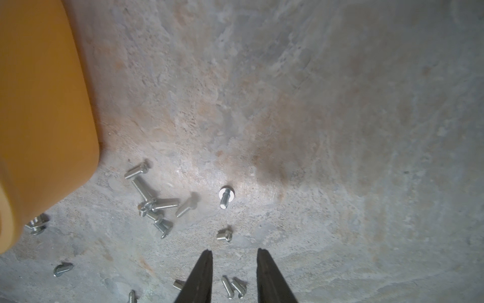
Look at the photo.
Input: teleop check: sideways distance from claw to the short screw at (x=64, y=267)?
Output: left 20.3 centimeters
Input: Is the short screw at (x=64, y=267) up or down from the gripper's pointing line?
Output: down
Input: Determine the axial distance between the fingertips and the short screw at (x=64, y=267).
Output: roughly 6.2 centimeters
